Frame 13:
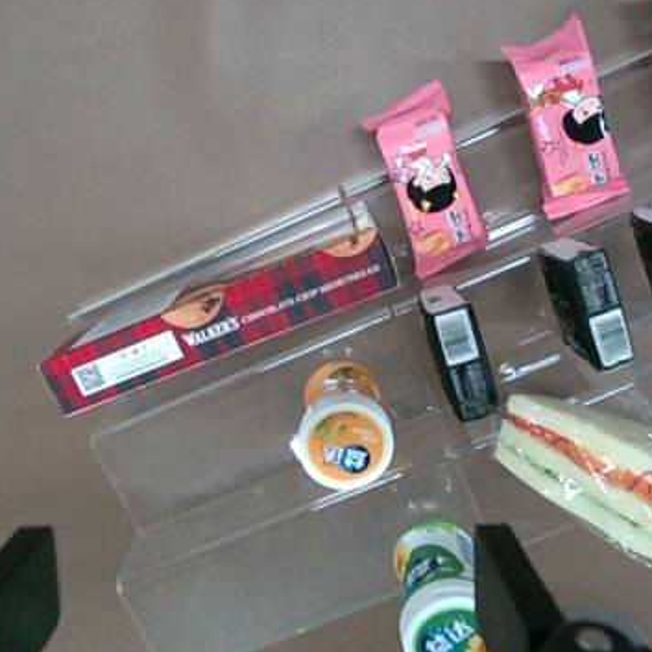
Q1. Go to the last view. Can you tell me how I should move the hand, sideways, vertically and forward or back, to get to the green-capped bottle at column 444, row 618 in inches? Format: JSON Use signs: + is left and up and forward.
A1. {"left_in": -2.9, "up_in": -5.5, "forward_in": 7.5}

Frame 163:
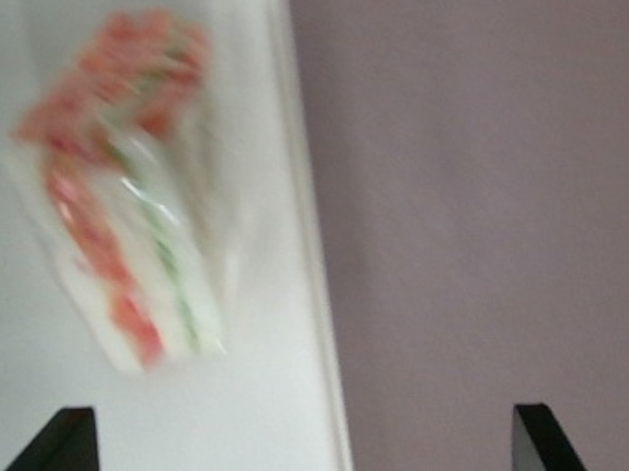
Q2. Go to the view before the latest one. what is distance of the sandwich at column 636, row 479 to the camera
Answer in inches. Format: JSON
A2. {"value_in": 14.3}

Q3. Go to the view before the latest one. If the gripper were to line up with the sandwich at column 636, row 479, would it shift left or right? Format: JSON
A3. {"value": "right"}

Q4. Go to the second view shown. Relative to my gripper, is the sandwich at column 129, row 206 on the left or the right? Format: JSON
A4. {"value": "left"}

